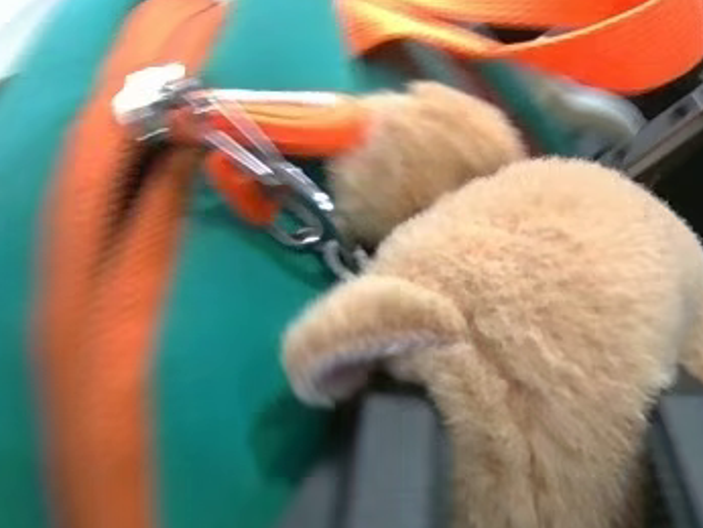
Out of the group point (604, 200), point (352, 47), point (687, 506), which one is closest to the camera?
point (687, 506)

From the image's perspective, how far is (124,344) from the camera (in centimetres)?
9.3

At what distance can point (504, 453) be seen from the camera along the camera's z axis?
0.075 metres

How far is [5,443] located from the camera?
9.3 centimetres

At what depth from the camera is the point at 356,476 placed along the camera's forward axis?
68 millimetres

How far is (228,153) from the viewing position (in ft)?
0.336

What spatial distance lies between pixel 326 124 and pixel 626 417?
52mm

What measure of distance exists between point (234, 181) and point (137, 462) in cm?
3.6

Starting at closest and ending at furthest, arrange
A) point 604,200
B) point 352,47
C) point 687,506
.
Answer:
point 687,506 < point 604,200 < point 352,47

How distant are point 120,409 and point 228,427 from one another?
12 mm

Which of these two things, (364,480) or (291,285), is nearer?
(364,480)

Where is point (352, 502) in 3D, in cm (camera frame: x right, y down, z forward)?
(0.0, 2.0, 6.6)

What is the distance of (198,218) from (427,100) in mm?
34

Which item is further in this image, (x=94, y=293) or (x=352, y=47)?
(x=352, y=47)

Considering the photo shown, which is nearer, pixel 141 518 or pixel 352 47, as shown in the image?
pixel 141 518

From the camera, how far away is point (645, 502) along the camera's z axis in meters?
0.072

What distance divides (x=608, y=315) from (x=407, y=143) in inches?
1.50

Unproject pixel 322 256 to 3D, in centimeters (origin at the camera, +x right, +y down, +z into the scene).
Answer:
(-0.3, -0.1, 10.1)

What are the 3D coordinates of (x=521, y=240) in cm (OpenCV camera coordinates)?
(1.8, -0.2, 8.4)

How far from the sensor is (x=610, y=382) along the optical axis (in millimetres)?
76

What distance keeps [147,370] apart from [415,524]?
0.040 metres

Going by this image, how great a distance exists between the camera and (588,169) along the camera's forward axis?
9.6cm

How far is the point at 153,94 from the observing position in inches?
4.25
